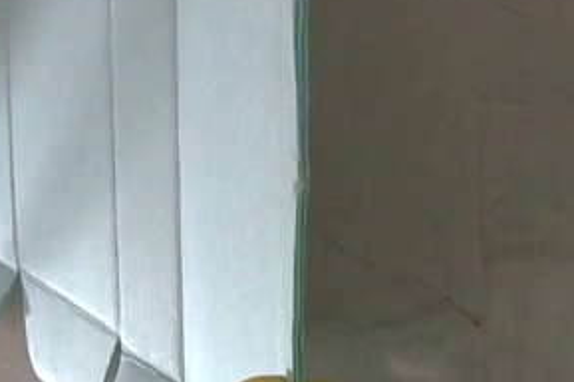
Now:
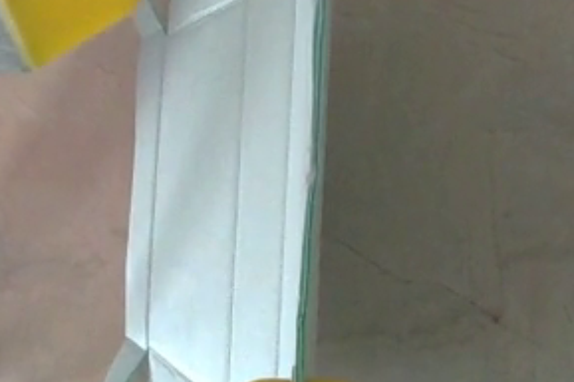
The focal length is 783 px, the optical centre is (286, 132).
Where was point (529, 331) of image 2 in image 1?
[515, 340]
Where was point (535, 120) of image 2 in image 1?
[541, 92]
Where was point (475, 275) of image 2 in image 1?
[454, 268]
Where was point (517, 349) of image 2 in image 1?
[499, 358]
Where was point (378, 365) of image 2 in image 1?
[330, 356]
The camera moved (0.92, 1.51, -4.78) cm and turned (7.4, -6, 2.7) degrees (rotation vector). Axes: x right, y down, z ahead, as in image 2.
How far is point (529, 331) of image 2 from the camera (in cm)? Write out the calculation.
Match in image 1: (515, 340)
Lens distortion: small
Corrected for the turn = (515, 340) rotated by (-7.4, 6, -2.7) degrees = (633, 449)
Parallax in y = 449 - 331 = 118 px
Pixels from centre = 449 - 132 = 317 px
Depth = (focal length * move down - pixels from centre * move ahead) / parallax = (783 * 1.51 - 317 * (-4.78)) / 118 = (1182.33 - (-1515.26)) / 118 = 2697.59 / 118 = 22.9 cm
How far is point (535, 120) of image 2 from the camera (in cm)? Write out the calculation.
Match in image 1: (541, 92)
Lens distortion: small
Corrected for the turn = (541, 92) rotated by (-7.4, 6, -2.7) degrees = (636, 179)
Parallax in x = 636 - 535 = 101 px
Pixels from centre = 636 - 286 = 350 px
Depth = (focal length * move right - pixels from centre * move ahead) / parallax = (783 * 0.92 - 350 * (-4.78)) / 101 = (720.36 - (-1673)) / 101 = 2393.36 / 101 = 23.7 cm
